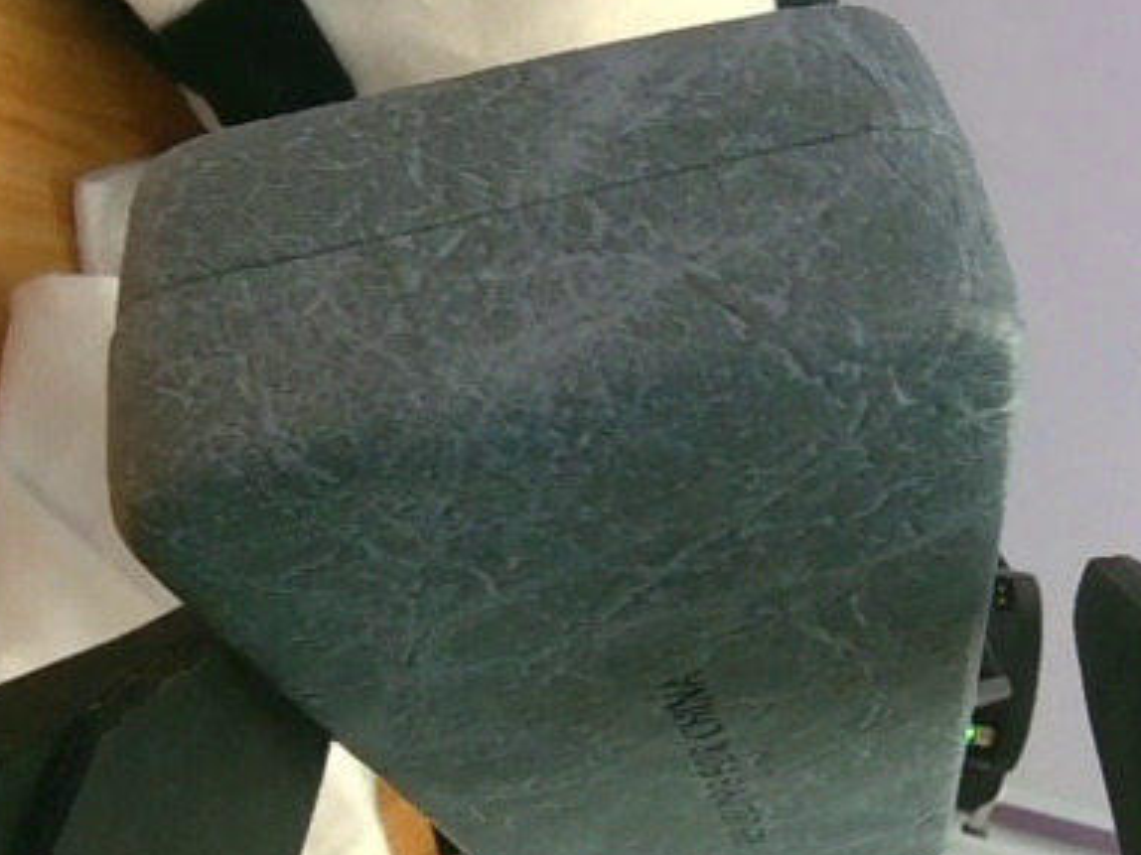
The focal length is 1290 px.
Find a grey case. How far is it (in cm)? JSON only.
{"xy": [570, 350], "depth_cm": 8.4}
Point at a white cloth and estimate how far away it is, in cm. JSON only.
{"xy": [52, 591], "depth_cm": 31.3}
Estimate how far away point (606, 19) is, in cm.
37.7
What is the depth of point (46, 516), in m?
0.317
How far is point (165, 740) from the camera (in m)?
0.099
